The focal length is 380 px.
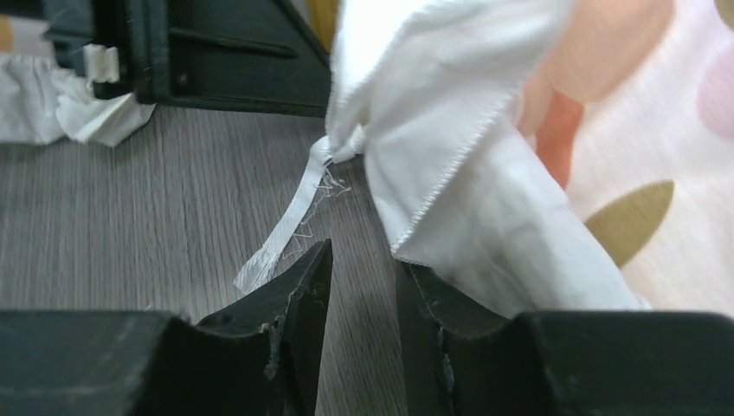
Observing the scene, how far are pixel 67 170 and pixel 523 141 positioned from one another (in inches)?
9.72

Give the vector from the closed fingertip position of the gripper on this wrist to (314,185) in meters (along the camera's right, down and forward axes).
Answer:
(-0.027, -0.030, 0.058)

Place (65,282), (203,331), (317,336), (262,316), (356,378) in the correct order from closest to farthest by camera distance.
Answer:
(203,331)
(262,316)
(317,336)
(356,378)
(65,282)

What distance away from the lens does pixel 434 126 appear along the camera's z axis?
0.280ft

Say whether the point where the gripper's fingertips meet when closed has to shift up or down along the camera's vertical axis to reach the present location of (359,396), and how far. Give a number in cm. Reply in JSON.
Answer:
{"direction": "down", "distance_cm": 6.5}

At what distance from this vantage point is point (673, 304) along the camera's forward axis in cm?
8.5

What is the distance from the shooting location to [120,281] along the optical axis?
187mm

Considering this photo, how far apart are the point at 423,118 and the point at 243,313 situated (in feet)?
0.19

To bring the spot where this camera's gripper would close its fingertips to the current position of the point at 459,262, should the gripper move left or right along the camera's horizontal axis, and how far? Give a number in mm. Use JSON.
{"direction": "right", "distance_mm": 28}

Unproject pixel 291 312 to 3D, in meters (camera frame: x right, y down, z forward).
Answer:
(-0.017, 0.022, 0.079)

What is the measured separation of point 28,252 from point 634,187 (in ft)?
0.88

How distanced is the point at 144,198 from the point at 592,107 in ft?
0.70

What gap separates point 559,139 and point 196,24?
12.4cm

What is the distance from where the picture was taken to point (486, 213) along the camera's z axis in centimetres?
8.8

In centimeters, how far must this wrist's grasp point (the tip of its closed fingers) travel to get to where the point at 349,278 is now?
4.1

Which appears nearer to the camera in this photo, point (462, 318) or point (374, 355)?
point (462, 318)

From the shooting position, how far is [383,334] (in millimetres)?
174

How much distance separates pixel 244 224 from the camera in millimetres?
199

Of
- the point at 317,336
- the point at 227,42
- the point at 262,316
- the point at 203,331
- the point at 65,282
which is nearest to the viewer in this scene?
the point at 203,331

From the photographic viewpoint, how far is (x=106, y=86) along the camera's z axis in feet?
0.38

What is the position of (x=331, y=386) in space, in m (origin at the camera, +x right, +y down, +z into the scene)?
(-0.017, 0.079, 0.165)

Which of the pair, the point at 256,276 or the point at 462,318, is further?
the point at 256,276

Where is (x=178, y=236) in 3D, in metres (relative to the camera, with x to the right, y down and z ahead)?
(-0.101, 0.014, 0.197)

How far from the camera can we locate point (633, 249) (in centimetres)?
9.2

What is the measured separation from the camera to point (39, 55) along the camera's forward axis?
198mm

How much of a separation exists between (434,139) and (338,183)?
0.13 m

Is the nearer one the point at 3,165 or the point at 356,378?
the point at 356,378
